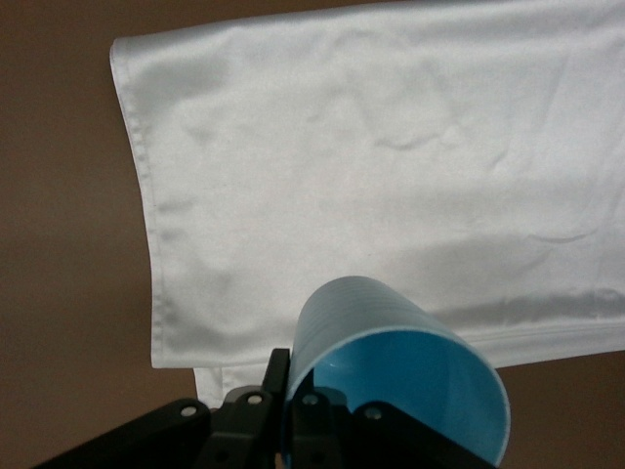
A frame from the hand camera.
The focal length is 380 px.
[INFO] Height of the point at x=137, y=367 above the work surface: 0.000 m
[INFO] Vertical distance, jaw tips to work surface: 0.208 m
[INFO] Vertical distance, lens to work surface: 0.367 m
